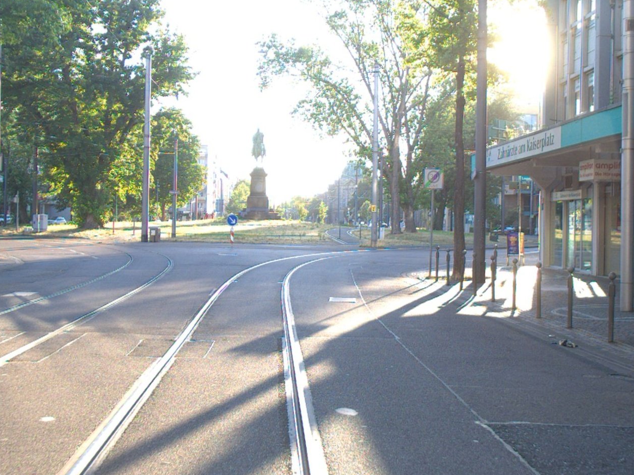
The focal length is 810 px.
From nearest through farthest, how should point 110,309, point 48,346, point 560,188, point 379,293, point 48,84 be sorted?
point 48,346
point 110,309
point 379,293
point 560,188
point 48,84

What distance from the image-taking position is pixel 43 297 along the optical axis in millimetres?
15863

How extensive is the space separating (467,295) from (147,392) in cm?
1233

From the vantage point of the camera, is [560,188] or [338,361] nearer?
[338,361]

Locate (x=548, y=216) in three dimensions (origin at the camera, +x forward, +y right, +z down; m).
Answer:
(28.86, 8.14, -0.71)

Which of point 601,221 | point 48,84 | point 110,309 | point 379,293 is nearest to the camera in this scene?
point 110,309

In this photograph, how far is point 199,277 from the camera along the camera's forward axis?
21.5 m

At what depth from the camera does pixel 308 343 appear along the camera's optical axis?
10447 millimetres

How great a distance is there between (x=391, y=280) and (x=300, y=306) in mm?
7784

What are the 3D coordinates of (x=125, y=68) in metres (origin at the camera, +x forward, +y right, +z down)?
(61.27, -14.51, -12.21)

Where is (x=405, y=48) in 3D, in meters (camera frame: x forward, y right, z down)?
(24.80, 2.68, -5.51)

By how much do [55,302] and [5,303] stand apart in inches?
34.3

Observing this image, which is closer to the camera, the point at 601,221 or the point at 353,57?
the point at 601,221

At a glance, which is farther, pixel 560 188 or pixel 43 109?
pixel 43 109

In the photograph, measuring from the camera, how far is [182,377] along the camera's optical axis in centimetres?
816

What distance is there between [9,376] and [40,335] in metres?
2.88

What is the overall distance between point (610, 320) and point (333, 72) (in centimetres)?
4976

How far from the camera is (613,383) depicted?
8.40 m

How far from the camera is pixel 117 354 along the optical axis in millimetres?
9417

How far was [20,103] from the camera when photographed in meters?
57.3

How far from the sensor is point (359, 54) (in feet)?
210

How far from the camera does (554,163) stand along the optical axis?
79.3 ft

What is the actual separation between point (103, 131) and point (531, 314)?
53900 millimetres
